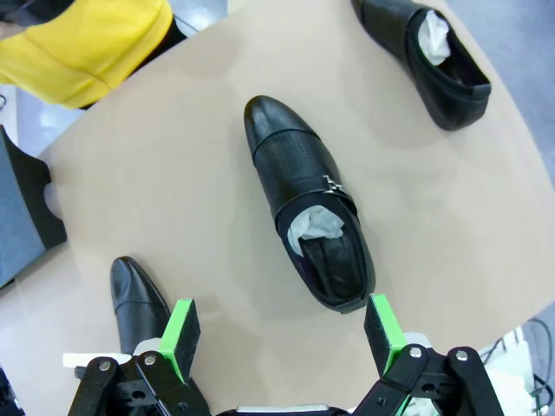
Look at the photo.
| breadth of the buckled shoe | 3 inches. |
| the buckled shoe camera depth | 13 inches. |
